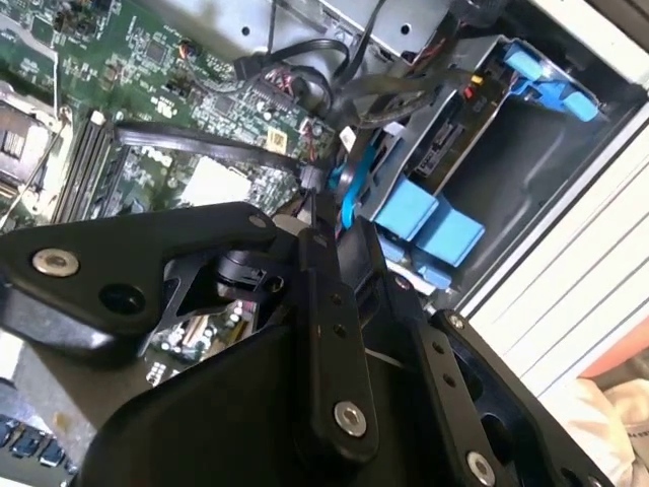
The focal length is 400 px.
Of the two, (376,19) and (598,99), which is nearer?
(598,99)

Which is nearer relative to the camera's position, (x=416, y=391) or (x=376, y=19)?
(x=416, y=391)

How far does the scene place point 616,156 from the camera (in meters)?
0.178

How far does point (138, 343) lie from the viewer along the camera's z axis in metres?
0.066

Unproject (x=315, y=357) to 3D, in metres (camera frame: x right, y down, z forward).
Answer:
(-0.001, 0.021, 0.073)

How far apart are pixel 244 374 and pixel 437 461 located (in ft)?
0.118

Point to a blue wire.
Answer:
[348,210]

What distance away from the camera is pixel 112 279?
6.9 cm

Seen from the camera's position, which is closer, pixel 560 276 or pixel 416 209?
pixel 416 209

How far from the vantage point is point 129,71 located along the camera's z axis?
29.7cm

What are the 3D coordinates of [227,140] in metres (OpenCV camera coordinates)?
(-0.043, -0.046, 0.180)

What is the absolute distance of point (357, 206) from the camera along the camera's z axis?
9.29 inches

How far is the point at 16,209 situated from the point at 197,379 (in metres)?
0.368

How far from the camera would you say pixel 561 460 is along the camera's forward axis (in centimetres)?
7.9

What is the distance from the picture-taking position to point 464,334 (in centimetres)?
11.0

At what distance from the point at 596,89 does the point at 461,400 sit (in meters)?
0.168

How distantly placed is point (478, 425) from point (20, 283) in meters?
0.081

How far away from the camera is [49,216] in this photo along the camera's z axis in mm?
341
